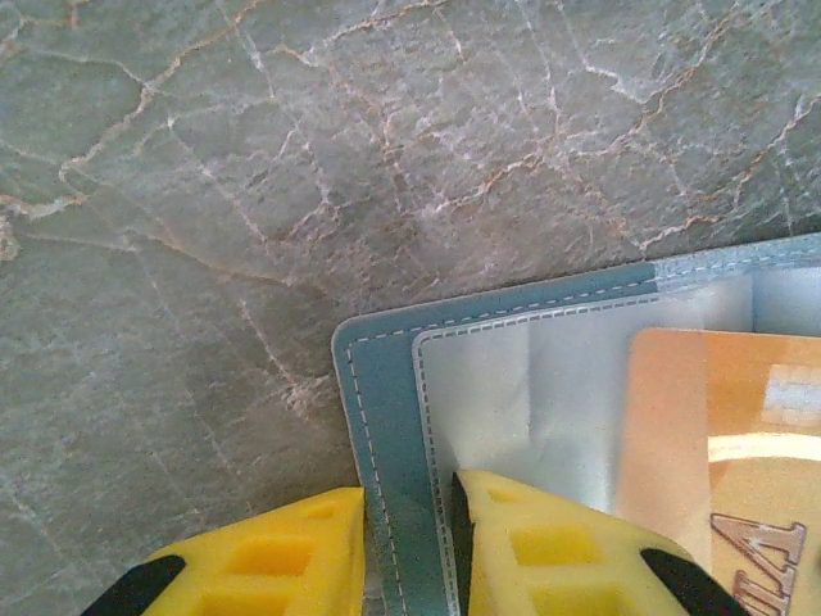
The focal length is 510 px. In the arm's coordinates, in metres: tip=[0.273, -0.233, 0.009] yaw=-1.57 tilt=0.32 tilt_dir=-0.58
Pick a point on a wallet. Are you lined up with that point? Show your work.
Wallet: at (503, 381)
Spot straight below the gripper: (410, 494)
Error right in the image ≈ 0.017 m
Error up in the image ≈ 0.021 m
Image right, in the arm's axes = (cos(yaw), sin(yaw)) = (cos(-1.57), sin(-1.57)) = (0.001, -1.000)
Image up, in the arm's axes = (-sin(yaw), cos(yaw)) = (1.000, 0.001)
Move = error right · image right + error up · image up = 0.017 · (0.001, -1.000) + 0.021 · (1.000, 0.001) = (0.021, -0.017) m
New position = tip + move = (0.273, -0.233) + (0.021, -0.017) = (0.294, -0.250) m
Length of the move = √(0.021² + (-0.017)²) = 0.027 m
Lined up (within 0.02 m)? 0.027 ≥ 0.02, so no
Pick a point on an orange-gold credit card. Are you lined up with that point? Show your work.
Orange-gold credit card: at (720, 474)
Spot straight below the gripper: (410, 494)
Error right in the image ≈ 0.054 m
Error up in the image ≈ 0.004 m
Image right, in the arm's axes = (cos(yaw), sin(yaw)) = (cos(-1.57), sin(-1.57)) = (0.001, -1.000)
Image up, in the arm's axes = (-sin(yaw), cos(yaw)) = (1.000, 0.001)
Move = error right · image right + error up · image up = 0.054 · (0.001, -1.000) + 0.004 · (1.000, 0.001) = (0.004, -0.054) m
New position = tip + move = (0.273, -0.233) + (0.004, -0.054) = (0.277, -0.287) m
Length of the move = √(0.004² + (-0.054)²) = 0.054 m
Lined up (within 0.02 m)? 0.054 ≥ 0.02, so no
